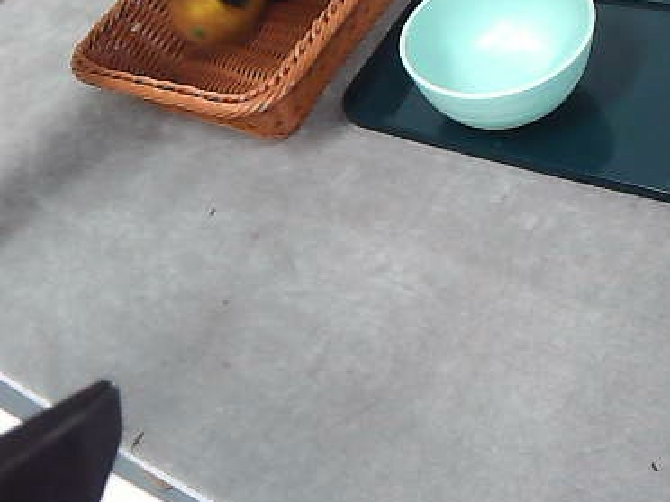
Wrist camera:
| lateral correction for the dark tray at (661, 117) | right |
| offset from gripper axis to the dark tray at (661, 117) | right 15 cm, then down 5 cm |
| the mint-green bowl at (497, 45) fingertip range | 45 cm |
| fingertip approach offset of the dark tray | 37 cm |
